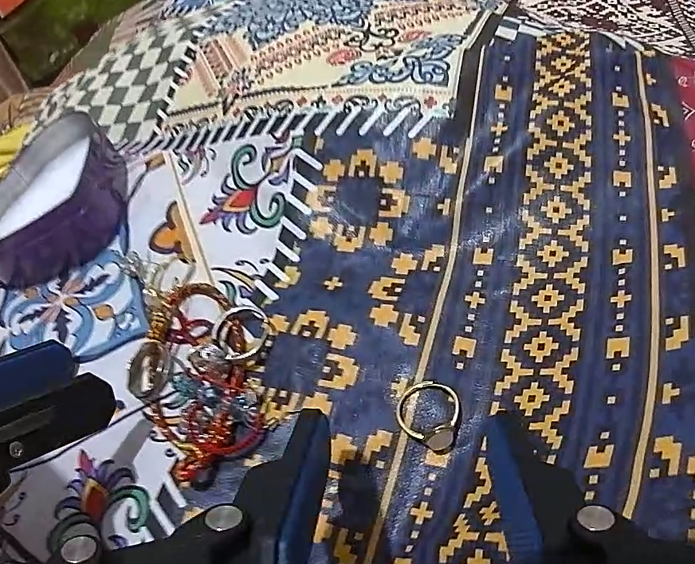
Q1. Distance from camera: which is greater, the spot at column 79, row 4 or the spot at column 125, row 485?
A1. The spot at column 79, row 4

Q2. Distance of the spot at column 202, row 206 from the lens?
A2. 21.9cm

Q3. How far is the spot at column 60, row 178 from where the picture was taken?
A3. 23.4cm

Q4. How far from the camera would you say the spot at column 327, row 264 is?
A4. 18.7cm

Q5. Estimate how far from the lens the spot at column 18, row 491 is.
A5. 14.6cm

